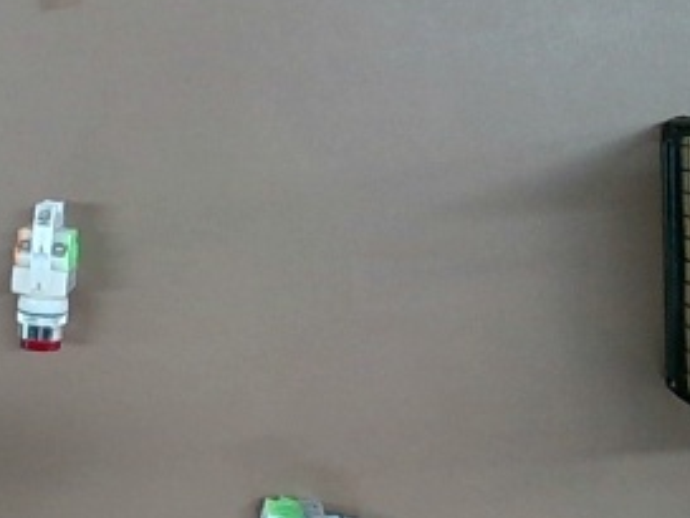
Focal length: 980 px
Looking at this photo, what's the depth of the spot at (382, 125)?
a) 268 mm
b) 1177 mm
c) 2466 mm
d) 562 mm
d
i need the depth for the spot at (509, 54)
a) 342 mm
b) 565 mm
b
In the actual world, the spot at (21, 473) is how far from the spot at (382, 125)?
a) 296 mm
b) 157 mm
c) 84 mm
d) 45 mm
a
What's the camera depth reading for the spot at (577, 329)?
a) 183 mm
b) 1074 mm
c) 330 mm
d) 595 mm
d
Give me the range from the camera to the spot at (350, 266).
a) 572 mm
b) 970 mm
a
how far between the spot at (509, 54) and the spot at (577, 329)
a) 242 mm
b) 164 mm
b
